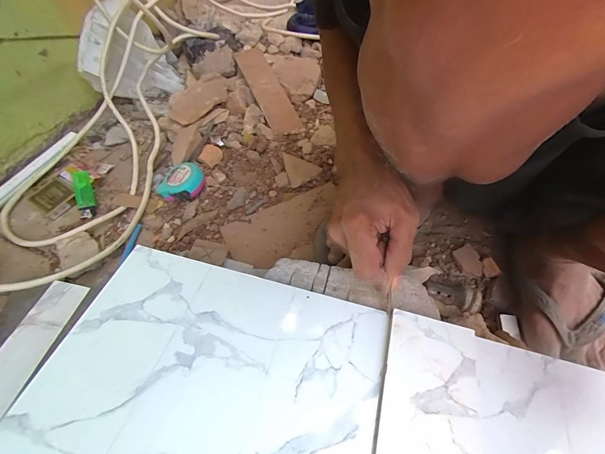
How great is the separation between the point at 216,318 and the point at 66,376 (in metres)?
0.126

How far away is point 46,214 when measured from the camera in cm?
49.0

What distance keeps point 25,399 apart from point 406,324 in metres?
0.314

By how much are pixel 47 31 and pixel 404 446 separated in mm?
815

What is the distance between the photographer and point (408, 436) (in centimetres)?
21.8

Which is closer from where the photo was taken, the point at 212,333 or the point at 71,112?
the point at 212,333

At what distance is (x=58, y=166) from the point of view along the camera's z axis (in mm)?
556

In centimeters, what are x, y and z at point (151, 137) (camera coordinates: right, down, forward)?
(-30.5, -18.0, 62.0)

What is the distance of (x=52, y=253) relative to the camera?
1.503 feet

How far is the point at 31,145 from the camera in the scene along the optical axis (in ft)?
1.763

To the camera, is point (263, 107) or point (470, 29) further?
point (263, 107)

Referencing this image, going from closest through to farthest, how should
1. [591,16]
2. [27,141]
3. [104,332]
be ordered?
[591,16] < [104,332] < [27,141]

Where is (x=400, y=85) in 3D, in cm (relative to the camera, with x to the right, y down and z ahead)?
(3.9, -5.7, 12.2)

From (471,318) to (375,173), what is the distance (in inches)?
7.82

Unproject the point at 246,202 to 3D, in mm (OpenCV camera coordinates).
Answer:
(-92, -40, 503)

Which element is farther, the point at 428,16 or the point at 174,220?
the point at 174,220

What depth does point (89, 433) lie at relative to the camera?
0.227 m

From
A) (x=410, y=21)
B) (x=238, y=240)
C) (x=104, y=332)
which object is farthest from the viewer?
(x=238, y=240)

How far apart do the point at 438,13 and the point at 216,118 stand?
1.907ft

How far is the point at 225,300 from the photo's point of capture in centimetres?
29.3

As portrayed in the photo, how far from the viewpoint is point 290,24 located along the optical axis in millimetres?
716

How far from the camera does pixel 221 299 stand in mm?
294

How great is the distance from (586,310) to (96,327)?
50.3cm
